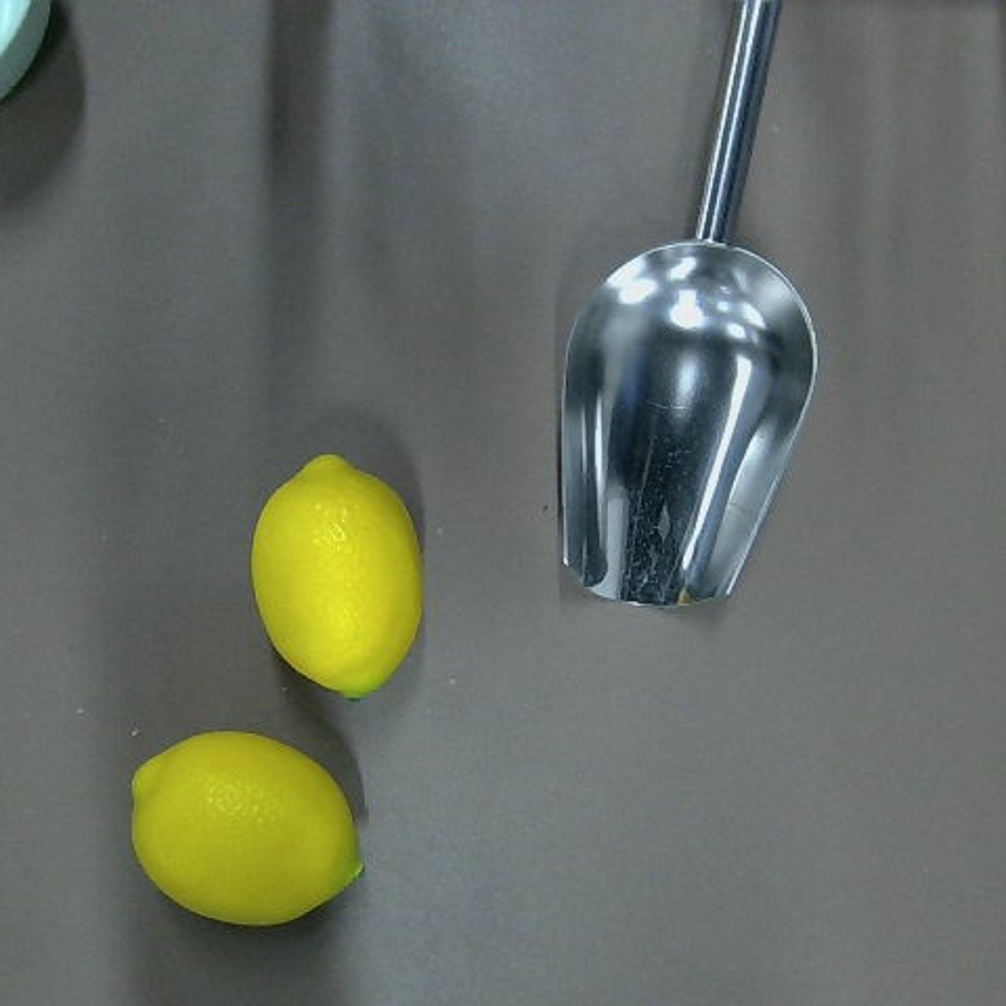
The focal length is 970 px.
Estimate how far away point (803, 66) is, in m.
0.415
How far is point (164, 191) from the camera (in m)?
0.408
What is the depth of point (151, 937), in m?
0.407
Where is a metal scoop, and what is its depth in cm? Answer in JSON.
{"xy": [690, 355], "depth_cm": 37.7}
